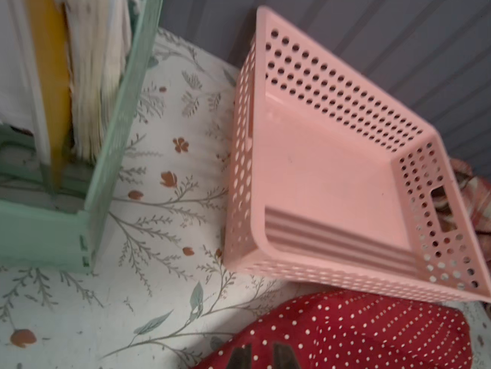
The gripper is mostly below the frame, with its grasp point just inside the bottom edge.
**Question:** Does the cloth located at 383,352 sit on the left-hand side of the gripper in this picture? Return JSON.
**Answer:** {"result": false}

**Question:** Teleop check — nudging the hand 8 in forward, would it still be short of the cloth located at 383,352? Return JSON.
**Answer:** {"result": false}

